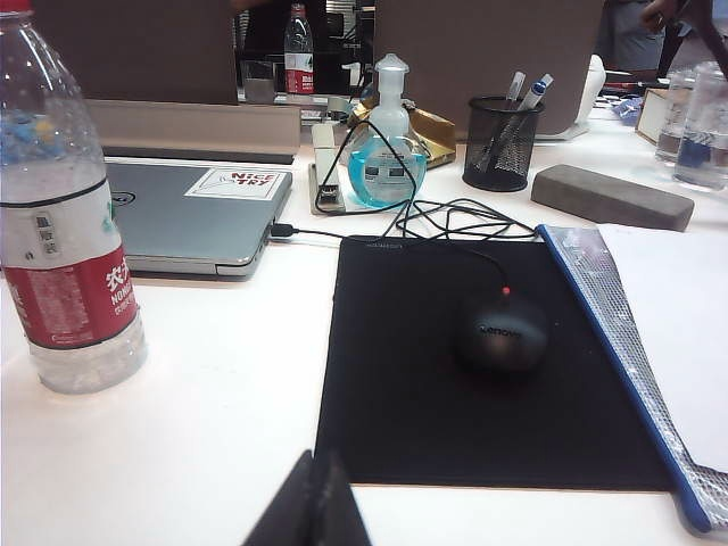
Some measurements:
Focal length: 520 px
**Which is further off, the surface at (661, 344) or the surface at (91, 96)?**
the surface at (91, 96)

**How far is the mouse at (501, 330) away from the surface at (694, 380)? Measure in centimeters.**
roughly 12.5 cm

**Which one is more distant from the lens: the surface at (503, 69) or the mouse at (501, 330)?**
the surface at (503, 69)

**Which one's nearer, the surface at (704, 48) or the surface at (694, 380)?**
the surface at (694, 380)

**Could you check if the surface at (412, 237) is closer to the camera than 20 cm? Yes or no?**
no

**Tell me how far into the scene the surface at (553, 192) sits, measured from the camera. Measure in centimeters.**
roughly 59.5 cm

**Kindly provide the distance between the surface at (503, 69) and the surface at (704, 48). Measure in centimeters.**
roughly 25.8 cm

